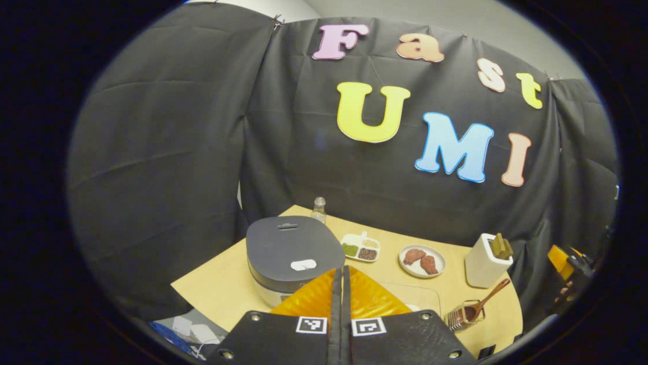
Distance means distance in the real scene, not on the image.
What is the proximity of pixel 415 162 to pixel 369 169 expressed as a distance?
229mm

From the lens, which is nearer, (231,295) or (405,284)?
(231,295)

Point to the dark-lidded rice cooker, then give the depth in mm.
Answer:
(292, 249), 446 mm

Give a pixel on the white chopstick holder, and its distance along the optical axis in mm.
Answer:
(484, 266), 420 mm

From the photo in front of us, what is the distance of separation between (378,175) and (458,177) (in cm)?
40.9

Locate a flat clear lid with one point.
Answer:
(419, 296)

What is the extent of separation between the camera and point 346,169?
36.49 inches

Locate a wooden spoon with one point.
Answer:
(485,298)

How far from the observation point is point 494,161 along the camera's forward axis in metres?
0.633

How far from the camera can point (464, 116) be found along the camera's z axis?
64.7 centimetres

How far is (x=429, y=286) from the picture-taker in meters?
0.503

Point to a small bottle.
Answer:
(319, 208)

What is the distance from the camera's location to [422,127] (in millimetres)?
744

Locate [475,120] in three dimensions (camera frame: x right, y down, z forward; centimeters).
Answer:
(71.9, -34.8, 62.8)

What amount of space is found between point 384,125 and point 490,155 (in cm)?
58.2

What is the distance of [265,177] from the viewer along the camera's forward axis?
110.2cm

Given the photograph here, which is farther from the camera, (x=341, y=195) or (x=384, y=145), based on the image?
(x=341, y=195)

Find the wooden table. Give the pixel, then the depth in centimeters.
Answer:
(220, 284), 45.4 centimeters

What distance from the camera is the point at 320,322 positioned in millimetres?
65

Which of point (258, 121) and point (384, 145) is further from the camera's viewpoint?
point (258, 121)

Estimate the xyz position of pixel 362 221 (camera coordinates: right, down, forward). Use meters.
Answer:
(0.207, 0.240, 0.968)

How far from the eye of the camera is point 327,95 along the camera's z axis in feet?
2.830

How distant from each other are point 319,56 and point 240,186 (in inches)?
41.03
